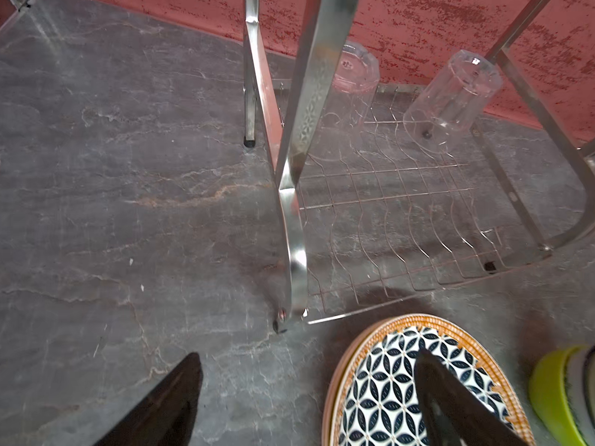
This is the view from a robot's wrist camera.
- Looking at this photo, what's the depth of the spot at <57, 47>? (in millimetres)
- Approx. 352 millimetres.
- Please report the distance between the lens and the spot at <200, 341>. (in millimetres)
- Approx. 250 millimetres.
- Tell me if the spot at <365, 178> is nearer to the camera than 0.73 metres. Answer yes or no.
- Yes.
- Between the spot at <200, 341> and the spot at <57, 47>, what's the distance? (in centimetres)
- Approx. 41.5 centimetres.
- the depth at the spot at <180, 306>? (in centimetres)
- Approx. 25.9 centimetres.
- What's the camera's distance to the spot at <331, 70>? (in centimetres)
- Approx. 9.0 centimetres.
